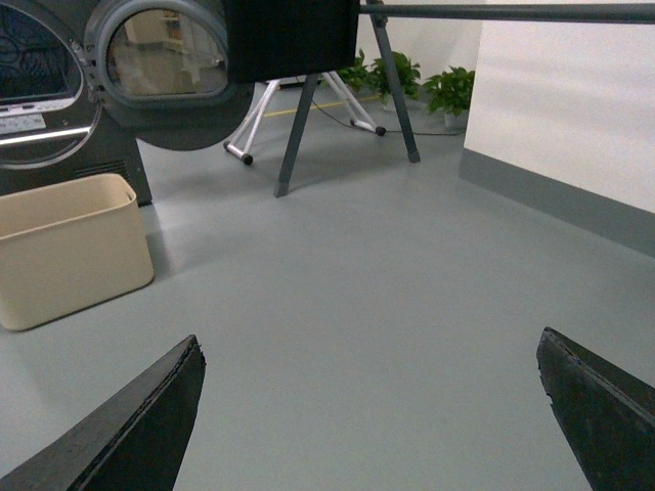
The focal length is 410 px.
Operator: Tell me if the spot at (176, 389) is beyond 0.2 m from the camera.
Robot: No.
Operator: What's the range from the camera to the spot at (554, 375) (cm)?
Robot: Approx. 9.2 cm.
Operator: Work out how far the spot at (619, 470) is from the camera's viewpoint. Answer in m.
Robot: Approx. 0.076 m.
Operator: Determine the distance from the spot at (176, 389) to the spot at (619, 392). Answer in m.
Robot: Approx. 0.086 m.
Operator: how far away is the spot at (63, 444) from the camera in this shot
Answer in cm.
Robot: Approx. 6.6 cm.
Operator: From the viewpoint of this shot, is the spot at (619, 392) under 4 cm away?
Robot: No.
